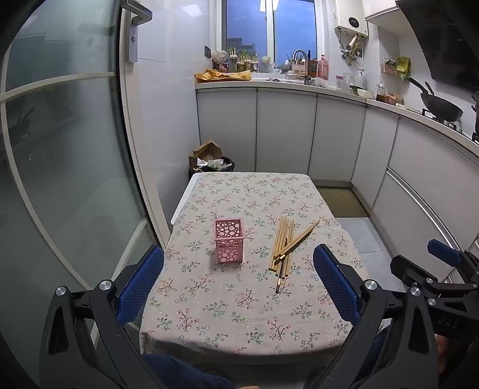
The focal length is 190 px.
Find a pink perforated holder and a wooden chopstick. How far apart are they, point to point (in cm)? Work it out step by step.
Pink perforated holder: pixel (228, 230), depth ≈ 50.8 cm
Wooden chopstick: pixel (281, 255), depth ≈ 48.9 cm
Gap across the image ≈ 16.5 cm
Depth gap = 50.8 - 48.9 = 1.9 cm
Total distance = √(gap across the image² + depth gap²) = √(16.5² + 1.9²) = 16.6 cm
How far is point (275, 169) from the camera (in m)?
1.341
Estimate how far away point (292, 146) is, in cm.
123.2
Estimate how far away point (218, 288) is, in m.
0.416
